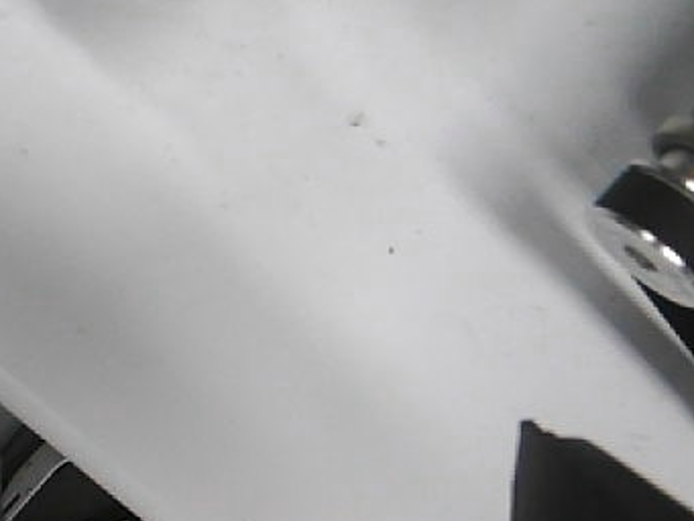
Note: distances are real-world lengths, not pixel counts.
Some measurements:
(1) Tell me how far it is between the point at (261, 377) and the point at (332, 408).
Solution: 0.021m
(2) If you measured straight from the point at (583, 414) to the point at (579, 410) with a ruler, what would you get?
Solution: 0.002m
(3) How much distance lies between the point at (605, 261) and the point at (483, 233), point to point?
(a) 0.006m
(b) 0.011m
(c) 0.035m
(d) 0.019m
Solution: (c)
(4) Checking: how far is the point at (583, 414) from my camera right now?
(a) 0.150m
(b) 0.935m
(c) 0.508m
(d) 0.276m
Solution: (d)
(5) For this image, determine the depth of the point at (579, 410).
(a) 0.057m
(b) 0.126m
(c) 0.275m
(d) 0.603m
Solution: (c)
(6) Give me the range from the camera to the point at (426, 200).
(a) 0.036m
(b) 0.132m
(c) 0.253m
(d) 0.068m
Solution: (c)
